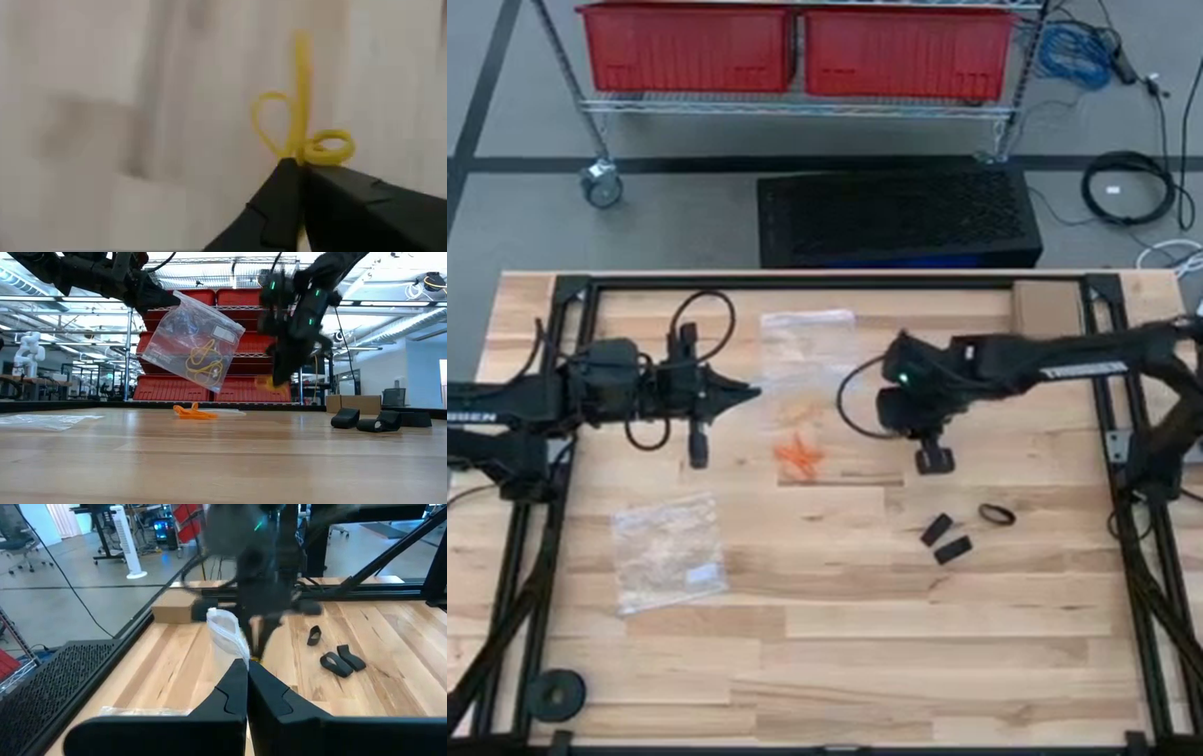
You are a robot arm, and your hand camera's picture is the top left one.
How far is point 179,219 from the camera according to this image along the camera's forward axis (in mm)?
167

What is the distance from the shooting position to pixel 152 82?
17.0 centimetres

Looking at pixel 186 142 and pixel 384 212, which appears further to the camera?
pixel 186 142

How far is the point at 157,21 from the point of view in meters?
0.171

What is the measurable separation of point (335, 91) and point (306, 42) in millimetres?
26

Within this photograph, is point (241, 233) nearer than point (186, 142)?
Yes

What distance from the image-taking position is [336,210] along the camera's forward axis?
75 mm

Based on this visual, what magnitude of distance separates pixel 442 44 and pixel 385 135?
0.051m

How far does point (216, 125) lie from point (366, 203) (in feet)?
0.356

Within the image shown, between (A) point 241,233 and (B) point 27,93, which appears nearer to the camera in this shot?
(A) point 241,233

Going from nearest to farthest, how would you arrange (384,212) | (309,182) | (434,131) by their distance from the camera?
(384,212)
(309,182)
(434,131)

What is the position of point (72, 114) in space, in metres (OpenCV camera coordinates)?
(-0.066, -0.005, 0.172)

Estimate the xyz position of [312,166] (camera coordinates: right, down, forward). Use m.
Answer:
(0.023, 0.011, 0.096)

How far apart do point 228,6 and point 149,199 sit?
0.094 metres

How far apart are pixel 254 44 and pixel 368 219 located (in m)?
0.120

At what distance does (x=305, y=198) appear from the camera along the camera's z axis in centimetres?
9.2

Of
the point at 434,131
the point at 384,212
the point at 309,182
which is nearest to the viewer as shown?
the point at 384,212

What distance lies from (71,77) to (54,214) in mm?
60

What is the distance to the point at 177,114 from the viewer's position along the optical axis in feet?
0.554

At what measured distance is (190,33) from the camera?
0.170 metres

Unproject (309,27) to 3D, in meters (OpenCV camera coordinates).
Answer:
(0.040, -0.045, 0.167)

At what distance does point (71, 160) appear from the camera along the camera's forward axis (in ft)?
0.560

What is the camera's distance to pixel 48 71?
0.173 metres
